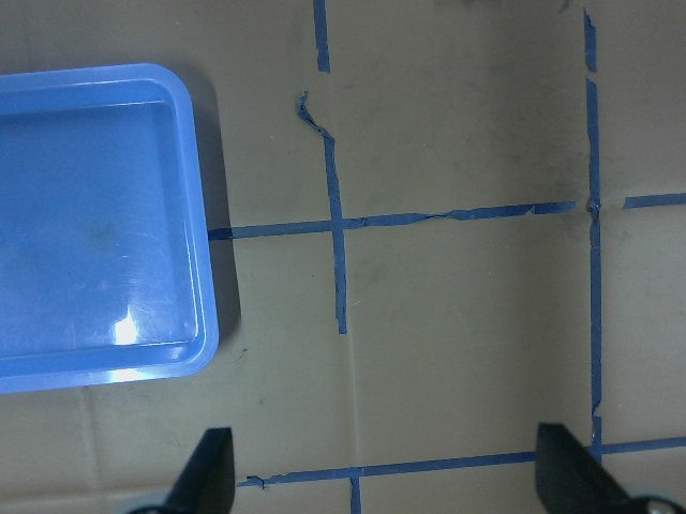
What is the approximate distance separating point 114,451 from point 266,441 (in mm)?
143

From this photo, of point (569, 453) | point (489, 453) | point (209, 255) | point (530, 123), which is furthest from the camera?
point (489, 453)

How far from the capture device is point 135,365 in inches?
16.88

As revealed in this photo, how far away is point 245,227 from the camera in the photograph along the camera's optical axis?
0.45 meters

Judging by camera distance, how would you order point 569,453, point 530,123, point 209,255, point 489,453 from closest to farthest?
point 569,453, point 209,255, point 530,123, point 489,453

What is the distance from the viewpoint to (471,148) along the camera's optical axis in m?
0.45

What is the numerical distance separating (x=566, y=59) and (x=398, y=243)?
22.0cm

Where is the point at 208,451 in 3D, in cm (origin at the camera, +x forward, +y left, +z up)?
(13.0, 3.6, -5.0)

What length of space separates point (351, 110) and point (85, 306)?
0.972 feet

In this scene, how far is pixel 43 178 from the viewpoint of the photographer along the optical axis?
17.07 inches

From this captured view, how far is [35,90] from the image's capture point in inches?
15.73

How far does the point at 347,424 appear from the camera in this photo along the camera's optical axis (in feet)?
1.55

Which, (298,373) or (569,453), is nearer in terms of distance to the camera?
(569,453)

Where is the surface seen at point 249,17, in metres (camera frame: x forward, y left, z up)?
(0.425, 0.082, 0.207)

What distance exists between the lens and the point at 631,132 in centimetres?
44.9

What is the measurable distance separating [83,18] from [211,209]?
0.19m

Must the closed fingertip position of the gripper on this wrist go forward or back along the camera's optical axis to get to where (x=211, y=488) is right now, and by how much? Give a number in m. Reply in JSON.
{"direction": "back", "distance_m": 0.037}

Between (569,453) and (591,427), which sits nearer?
(569,453)

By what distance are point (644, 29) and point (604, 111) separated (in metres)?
0.08

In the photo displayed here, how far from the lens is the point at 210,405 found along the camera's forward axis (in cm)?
46.5

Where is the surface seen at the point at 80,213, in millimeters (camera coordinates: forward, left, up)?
(438, 232, 40)

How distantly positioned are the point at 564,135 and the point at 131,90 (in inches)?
14.88

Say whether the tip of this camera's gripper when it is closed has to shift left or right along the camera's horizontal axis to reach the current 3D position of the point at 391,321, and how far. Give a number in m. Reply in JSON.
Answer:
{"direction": "right", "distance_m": 0.032}

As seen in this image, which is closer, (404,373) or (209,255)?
(209,255)

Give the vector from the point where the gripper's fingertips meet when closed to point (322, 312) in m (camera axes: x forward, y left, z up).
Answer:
(0.299, 0.033, 0.008)

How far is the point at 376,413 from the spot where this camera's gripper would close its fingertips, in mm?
327

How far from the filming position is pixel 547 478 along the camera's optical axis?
0.451 ft
